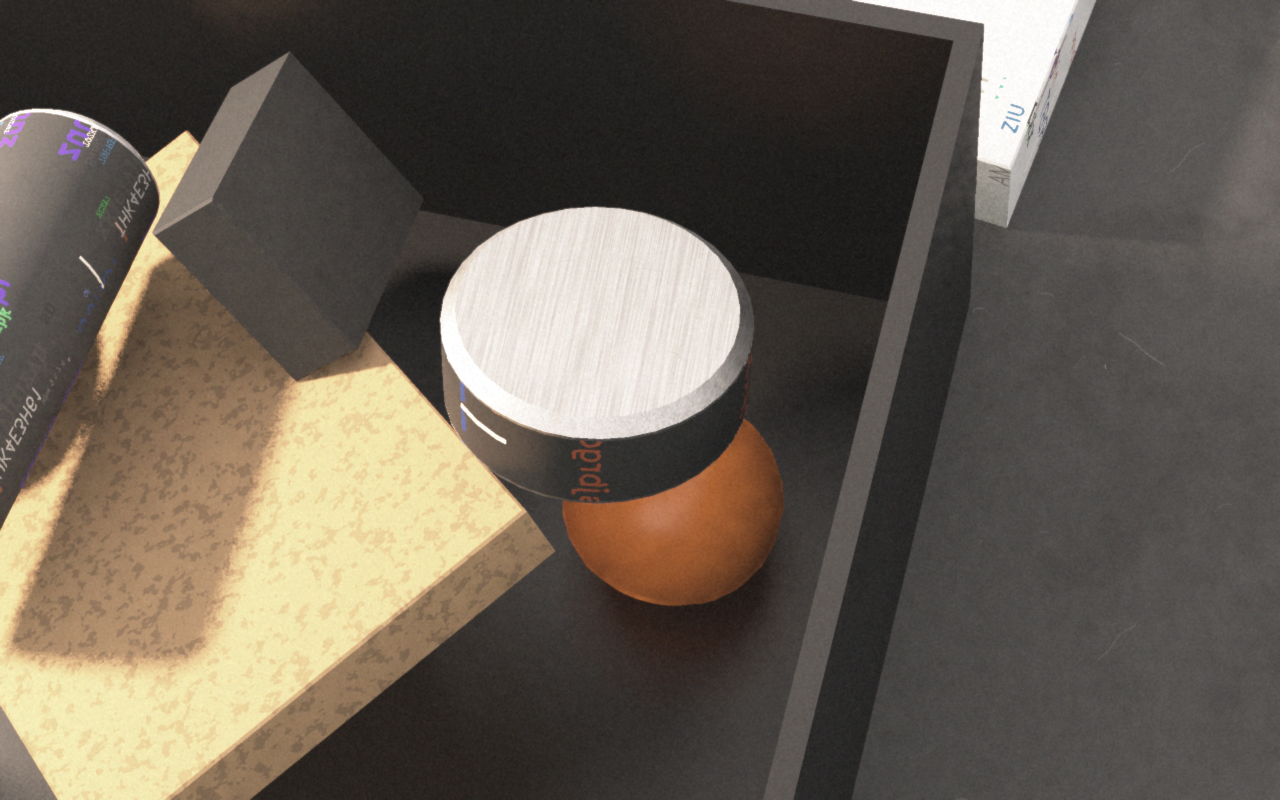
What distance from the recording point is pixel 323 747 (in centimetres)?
89.1

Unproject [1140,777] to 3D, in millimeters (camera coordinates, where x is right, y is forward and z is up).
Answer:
(153, 869, -115)

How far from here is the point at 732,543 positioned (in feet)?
2.803

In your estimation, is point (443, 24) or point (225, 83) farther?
point (225, 83)

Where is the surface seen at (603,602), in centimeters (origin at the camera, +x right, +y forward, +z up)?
(-1.2, 90.4, -6.4)

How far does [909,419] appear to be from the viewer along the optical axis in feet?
2.645

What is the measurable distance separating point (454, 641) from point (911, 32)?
25.0 centimetres

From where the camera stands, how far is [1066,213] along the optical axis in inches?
37.53

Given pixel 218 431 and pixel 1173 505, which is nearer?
pixel 218 431

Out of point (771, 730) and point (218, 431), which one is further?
point (771, 730)

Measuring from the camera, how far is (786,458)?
0.920m

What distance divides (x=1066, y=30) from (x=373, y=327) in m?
0.250

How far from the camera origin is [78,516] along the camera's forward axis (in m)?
0.821

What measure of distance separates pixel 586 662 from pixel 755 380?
111 millimetres

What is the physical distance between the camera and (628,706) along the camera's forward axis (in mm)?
889

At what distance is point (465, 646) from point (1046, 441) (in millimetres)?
198

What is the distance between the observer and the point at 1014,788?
2.858 ft
